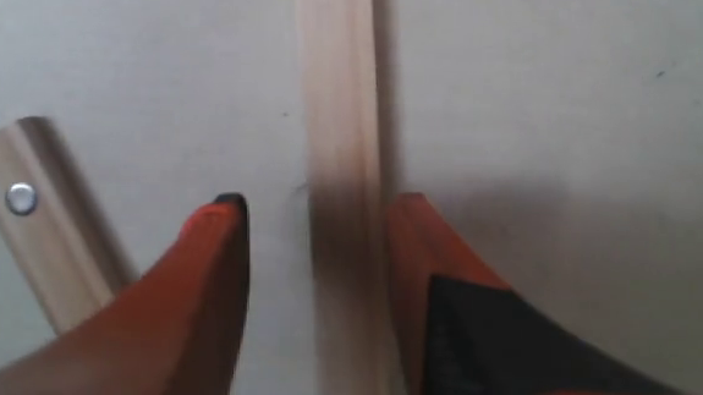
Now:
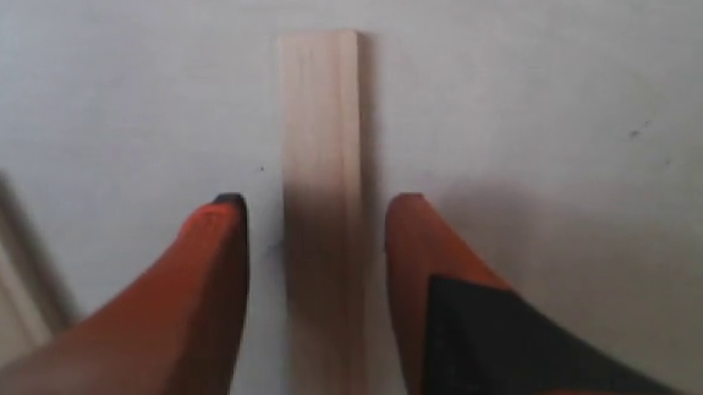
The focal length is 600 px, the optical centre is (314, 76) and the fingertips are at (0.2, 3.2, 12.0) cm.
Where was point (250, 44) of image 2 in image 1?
out of view
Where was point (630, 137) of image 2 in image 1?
[655, 78]
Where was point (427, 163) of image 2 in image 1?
[446, 123]
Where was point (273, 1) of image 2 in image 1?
out of view
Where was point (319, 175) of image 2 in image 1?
[338, 124]
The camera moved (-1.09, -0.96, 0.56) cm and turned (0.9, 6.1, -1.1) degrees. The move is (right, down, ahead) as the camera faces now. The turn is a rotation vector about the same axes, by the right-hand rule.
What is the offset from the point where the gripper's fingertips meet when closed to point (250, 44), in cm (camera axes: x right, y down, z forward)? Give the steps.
Match in image 1: out of view, so can't triangulate
Depth ≈ 13.6 cm
Right of the camera = (x - centre x) × depth / focal length = (250 - 314) × 13.6 / 600 = -1.5 cm
Down from the camera = (y - centre y) × depth / focal length = (44 - 76) × 13.6 / 600 = -0.7 cm
From the fingertips = (right, down, depth) - fingertips = (-1.5, -0.7, 13.6) - (0.2, 3.2, 12.0) = (-1.7, -3.9, 1.6) cm
Between the fingers? no
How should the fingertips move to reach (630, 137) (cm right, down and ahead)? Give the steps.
Match in image 1: (655, 78)
Lens distortion: small
With the camera's turn undone = (655, 78) rotated by (-0.9, -6.1, 1.1) degrees = (575, 93)
Shift in x = 575 - 630 = -55 px
Pixels from centre = 575 - 314 = 261 px
Depth = (focal length × move right - pixels from centre × move ahead) / shift = (600 × (-1.09) - 261 × 0.56) / (-55) = (-654 - 146.16) / (-55) = -800.16 / (-55) = 14.5 cm
Right of the camera = (x - centre x) × depth / focal length = (630 - 314) × 14.5 / 600 = 7.6 cm
Down from the camera = (y - centre y) × depth / focal length = (137 - 76) × 14.5 / 600 = 1.5 cm
From the fingertips = (right, down, depth) - fingertips = (7.6, 1.5, 14.5) - (0.2, 3.2, 12.0) = (7.4, -1.7, 2.5) cm
Between the fingers? no
